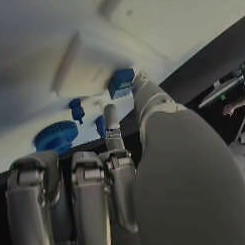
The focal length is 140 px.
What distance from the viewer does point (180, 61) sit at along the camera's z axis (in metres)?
0.174

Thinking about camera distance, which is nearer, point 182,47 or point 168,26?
point 168,26

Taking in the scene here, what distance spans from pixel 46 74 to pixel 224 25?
19.7 centimetres

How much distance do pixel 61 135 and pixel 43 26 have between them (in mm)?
119

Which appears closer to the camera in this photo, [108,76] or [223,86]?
[108,76]

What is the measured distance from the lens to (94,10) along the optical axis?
7.1cm

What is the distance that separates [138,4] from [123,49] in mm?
37

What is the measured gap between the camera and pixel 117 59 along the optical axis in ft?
0.377

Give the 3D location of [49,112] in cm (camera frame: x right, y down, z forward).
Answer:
(-7.7, -0.9, 13.3)

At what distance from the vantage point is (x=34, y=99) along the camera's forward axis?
0.347ft

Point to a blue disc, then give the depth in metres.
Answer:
(55, 136), 0.159 metres

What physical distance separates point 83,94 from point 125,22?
0.069 meters

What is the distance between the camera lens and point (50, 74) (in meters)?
0.094

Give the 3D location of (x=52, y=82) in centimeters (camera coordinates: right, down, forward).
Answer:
(-5.6, -2.6, 10.2)

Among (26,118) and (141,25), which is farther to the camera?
(26,118)

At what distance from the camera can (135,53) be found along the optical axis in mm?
119

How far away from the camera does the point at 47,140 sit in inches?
6.08

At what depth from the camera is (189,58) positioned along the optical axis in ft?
0.588
